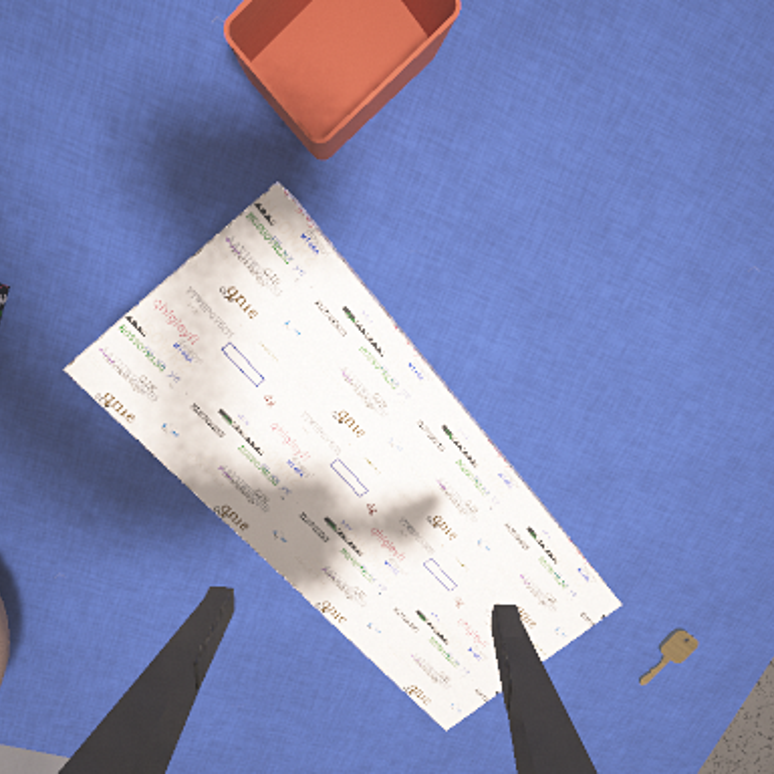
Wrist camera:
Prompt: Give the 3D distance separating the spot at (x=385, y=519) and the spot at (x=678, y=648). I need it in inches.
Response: 12.2

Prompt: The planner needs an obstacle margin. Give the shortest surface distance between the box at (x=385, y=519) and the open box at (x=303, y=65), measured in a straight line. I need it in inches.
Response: 1.0

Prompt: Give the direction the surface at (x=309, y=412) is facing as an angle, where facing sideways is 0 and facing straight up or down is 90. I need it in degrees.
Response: 90

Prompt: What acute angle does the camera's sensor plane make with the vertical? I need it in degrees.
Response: 73

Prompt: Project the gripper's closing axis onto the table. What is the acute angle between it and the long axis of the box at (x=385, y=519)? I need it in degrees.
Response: 49

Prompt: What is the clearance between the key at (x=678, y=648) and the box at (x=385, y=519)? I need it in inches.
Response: 6.0

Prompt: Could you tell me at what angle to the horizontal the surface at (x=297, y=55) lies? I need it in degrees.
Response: 0

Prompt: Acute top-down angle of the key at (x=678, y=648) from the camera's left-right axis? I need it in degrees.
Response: 52

